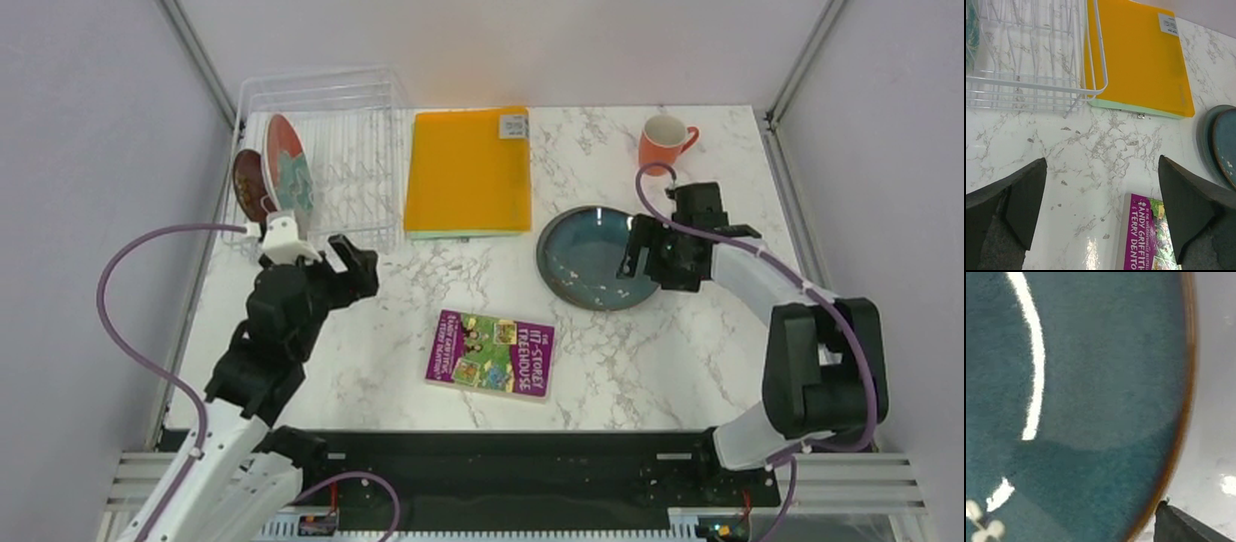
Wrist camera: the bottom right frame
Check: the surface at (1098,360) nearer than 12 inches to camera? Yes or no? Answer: yes
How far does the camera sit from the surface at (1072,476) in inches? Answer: 6.4
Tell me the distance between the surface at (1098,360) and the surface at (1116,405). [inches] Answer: 0.6
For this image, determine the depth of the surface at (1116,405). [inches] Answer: 6.2
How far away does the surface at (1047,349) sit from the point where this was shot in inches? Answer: 6.3
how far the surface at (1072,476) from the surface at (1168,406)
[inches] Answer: 1.6
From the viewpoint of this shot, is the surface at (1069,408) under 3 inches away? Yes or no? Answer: no
